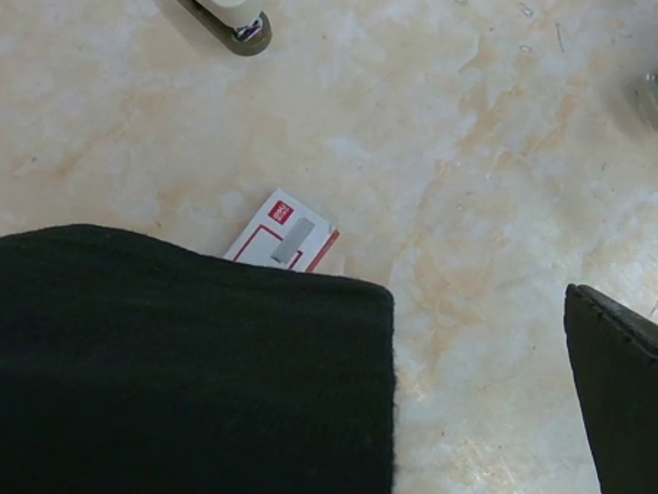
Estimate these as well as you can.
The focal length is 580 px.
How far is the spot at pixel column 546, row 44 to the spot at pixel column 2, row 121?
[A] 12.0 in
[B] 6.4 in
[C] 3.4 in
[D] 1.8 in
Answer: [A]
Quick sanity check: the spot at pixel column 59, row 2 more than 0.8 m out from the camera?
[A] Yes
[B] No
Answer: [B]
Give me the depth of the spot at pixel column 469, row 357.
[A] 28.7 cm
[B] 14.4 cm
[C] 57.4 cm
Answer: [A]
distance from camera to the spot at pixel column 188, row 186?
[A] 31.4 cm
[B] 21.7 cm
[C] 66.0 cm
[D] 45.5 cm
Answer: [A]
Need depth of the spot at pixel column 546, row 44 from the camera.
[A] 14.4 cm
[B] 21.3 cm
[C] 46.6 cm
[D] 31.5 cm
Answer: [D]
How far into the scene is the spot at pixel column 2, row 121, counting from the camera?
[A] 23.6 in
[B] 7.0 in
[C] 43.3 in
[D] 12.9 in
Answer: [D]
